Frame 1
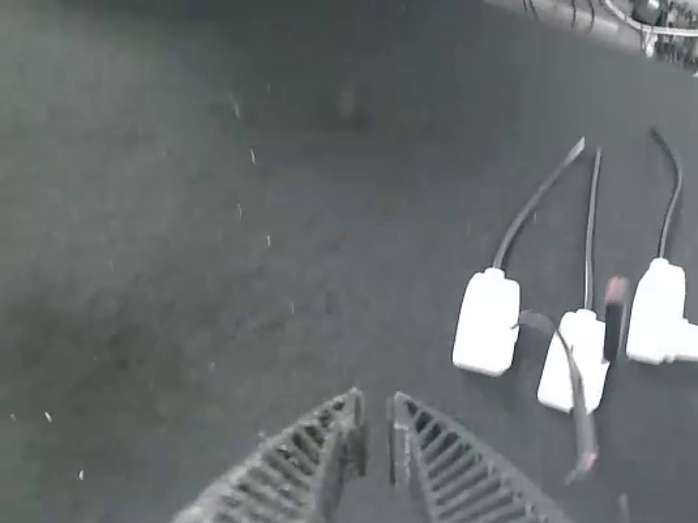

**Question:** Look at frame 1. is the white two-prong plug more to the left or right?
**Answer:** right

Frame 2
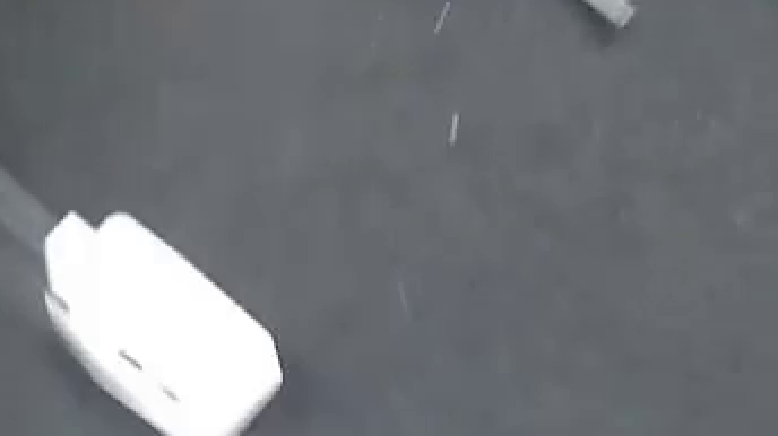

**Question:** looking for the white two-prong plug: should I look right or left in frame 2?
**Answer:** left

